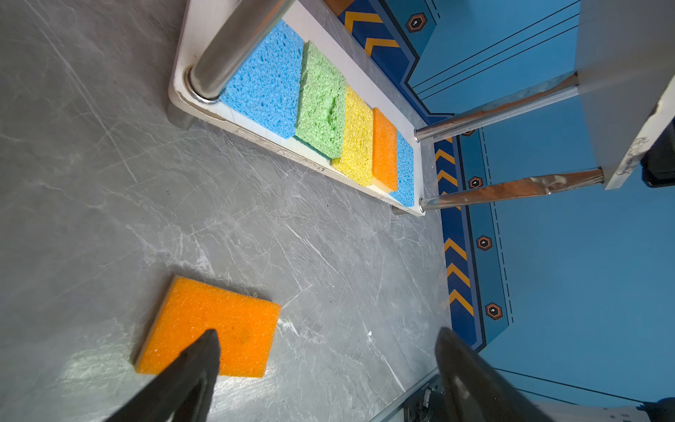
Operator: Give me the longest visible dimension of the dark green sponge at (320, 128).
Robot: 11.7 cm
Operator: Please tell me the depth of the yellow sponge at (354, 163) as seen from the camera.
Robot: 31.7 cm
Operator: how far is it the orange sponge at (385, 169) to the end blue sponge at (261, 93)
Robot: 22.1 cm
